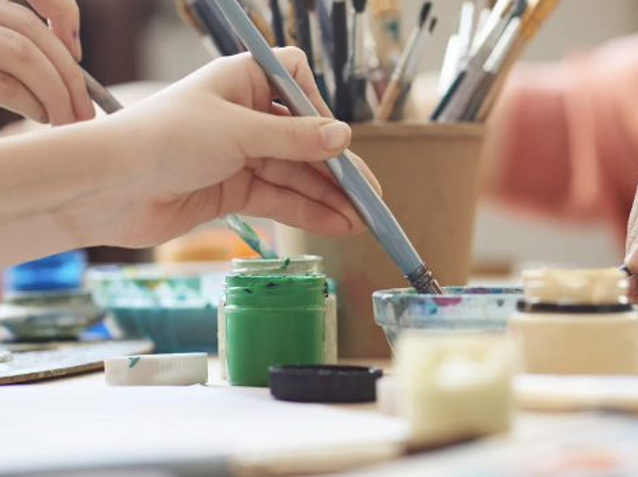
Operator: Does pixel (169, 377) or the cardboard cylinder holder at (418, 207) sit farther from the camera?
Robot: Comparing pixel (169, 377) with the cardboard cylinder holder at (418, 207), the object at greater depth is the cardboard cylinder holder at (418, 207).
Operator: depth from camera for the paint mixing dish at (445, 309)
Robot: The image puts the paint mixing dish at (445, 309) at a depth of 86.4 centimeters.
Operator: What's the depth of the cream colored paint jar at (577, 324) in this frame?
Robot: The depth of the cream colored paint jar at (577, 324) is 79.3 centimeters.
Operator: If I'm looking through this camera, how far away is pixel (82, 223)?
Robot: The z-distance from the camera to pixel (82, 223) is 83.8 centimeters.
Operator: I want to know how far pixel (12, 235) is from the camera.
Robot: The distance between the lens and pixel (12, 235) is 81.9 centimeters.
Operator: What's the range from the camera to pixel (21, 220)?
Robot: The distance between the camera and pixel (21, 220) comes out to 81.4 centimeters.
